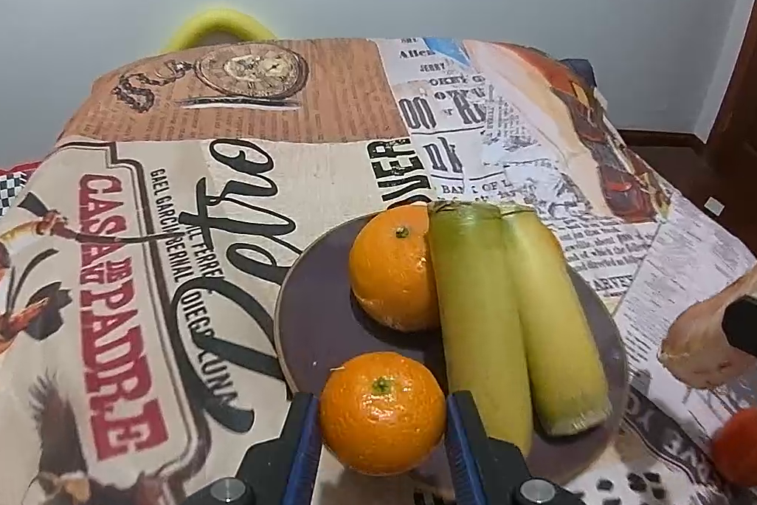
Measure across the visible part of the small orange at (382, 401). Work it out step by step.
True span ≈ 3.3 cm
Opposite edges: (382, 352), (382, 475)
Span in pixels = 475 − 352 = 123 px
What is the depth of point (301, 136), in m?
0.403
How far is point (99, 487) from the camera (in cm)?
16.3
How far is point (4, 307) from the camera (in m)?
0.213
